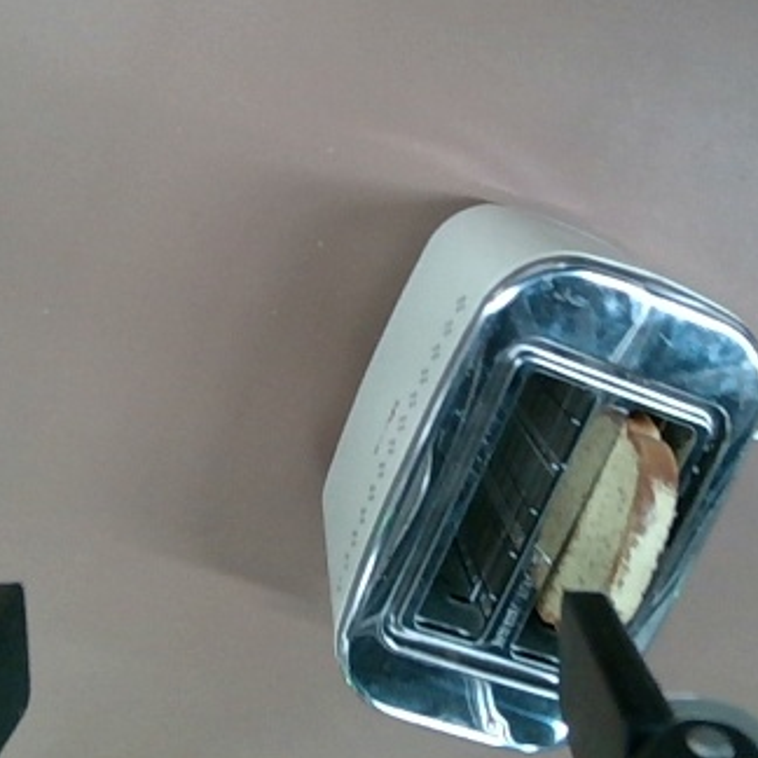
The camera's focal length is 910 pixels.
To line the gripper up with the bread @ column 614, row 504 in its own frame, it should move 12.5 centimeters right and 6.7 centimeters down.
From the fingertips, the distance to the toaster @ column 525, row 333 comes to 25.4 centimeters.
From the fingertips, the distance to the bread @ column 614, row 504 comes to 26.9 centimeters.
